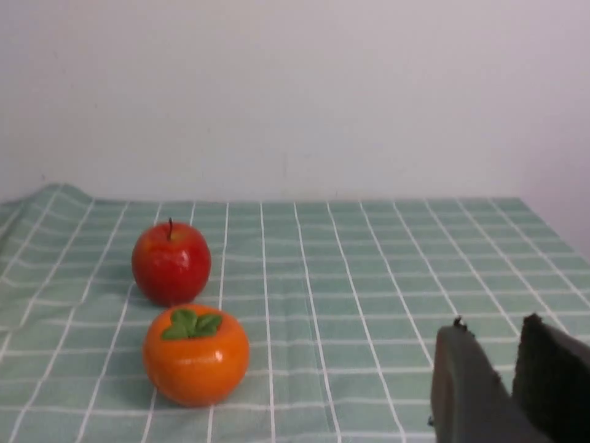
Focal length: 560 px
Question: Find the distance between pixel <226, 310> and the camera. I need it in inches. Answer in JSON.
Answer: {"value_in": 22.3}

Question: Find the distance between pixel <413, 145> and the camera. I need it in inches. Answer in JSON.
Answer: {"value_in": 32.0}

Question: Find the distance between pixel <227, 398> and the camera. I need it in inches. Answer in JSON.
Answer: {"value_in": 17.7}

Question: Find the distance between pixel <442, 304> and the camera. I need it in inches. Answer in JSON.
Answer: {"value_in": 22.9}

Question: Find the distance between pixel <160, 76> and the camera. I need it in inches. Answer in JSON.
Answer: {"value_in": 29.2}

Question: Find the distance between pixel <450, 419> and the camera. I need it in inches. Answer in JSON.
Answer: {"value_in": 3.2}

